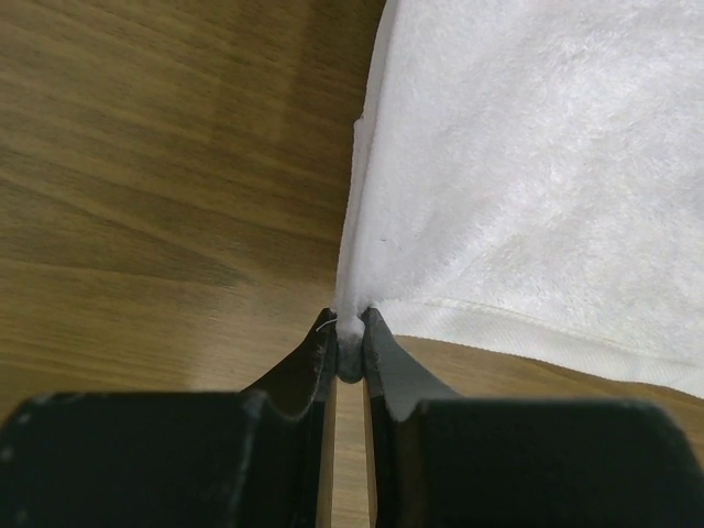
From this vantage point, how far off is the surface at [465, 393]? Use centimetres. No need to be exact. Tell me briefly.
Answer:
About 20 centimetres.
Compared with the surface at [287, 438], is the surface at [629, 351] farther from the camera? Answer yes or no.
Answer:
yes
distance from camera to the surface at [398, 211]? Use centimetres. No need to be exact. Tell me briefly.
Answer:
Roughly 15 centimetres.
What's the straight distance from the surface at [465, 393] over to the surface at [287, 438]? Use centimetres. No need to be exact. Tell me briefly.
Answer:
About 17 centimetres, straight-line.
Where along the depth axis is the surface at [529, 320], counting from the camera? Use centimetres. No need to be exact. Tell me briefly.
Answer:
I'd say 17 centimetres.
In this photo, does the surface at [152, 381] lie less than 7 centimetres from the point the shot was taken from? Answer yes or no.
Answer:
no
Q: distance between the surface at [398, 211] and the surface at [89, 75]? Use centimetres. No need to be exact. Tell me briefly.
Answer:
11 centimetres
